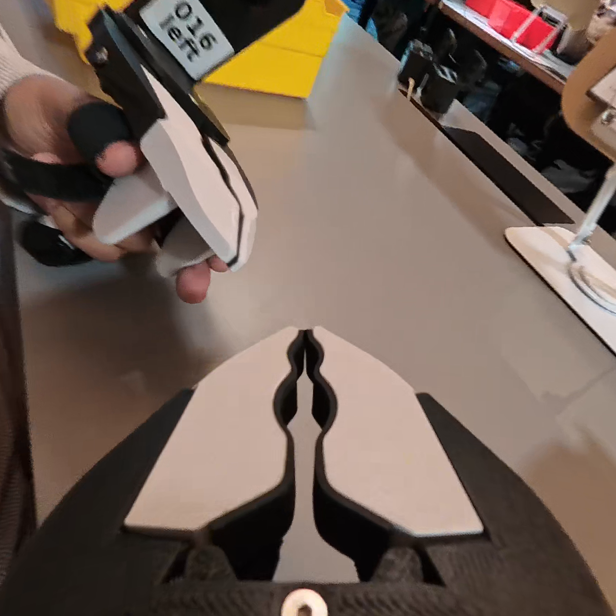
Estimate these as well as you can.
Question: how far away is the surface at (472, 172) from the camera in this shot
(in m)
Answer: 0.591 metres

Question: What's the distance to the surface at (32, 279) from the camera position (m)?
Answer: 0.219 metres

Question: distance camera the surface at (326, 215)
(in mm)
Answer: 372 millimetres

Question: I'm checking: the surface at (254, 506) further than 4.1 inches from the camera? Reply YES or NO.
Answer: NO

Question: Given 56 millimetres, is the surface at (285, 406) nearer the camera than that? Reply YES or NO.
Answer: NO

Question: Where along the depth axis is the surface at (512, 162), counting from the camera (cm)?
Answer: 69.4 centimetres

